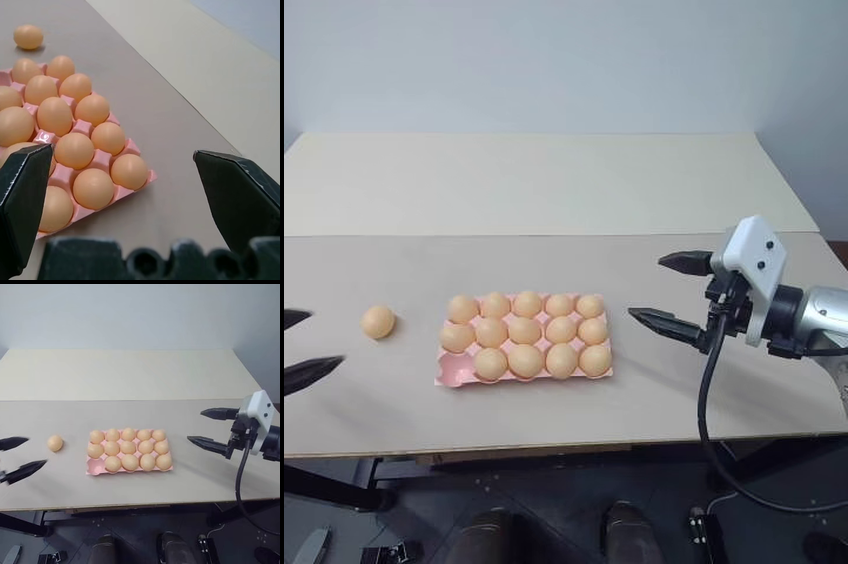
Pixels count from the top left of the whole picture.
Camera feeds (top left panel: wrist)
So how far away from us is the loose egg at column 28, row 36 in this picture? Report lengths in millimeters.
About 388 millimeters.

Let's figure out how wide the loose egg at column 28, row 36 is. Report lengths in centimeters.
About 5.0 centimeters.

